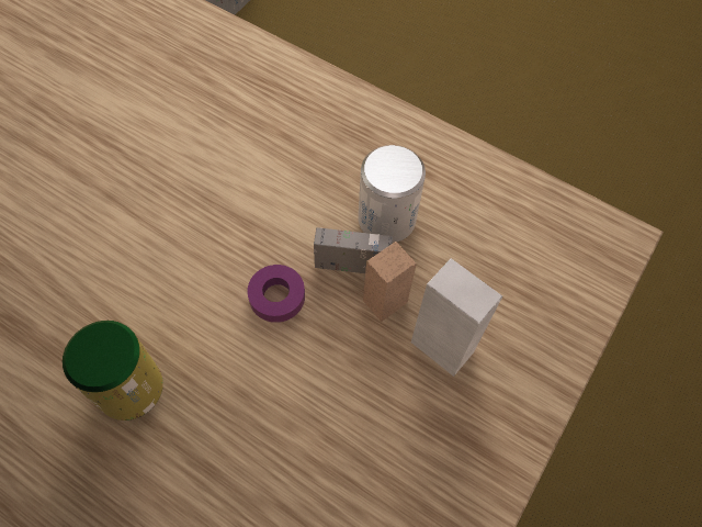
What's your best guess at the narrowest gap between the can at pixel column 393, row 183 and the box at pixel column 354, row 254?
2.1 centimetres
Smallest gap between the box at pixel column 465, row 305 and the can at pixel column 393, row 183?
11.0 centimetres
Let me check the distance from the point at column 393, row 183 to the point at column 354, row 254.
9.4 centimetres
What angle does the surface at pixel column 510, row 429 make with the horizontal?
0°
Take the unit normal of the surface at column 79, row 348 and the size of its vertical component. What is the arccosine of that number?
0°
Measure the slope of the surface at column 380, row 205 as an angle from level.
90°
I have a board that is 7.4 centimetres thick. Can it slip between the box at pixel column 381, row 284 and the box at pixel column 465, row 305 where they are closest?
No
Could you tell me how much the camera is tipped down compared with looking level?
62°
